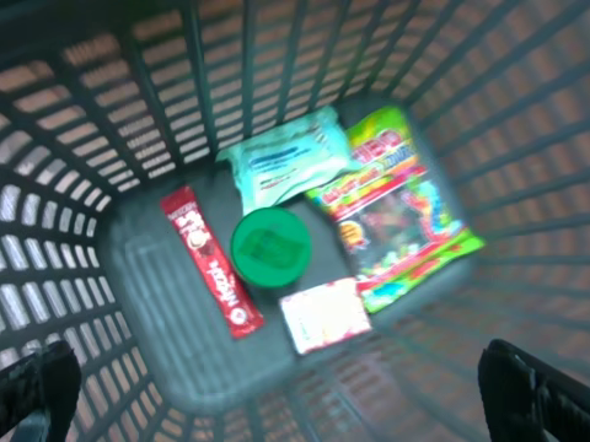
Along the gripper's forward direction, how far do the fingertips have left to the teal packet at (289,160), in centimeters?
30.6 cm

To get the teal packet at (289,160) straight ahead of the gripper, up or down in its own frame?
Down

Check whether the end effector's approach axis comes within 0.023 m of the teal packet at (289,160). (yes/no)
No

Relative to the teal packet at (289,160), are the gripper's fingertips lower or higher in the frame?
Lower

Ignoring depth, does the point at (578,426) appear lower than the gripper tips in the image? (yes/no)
Yes

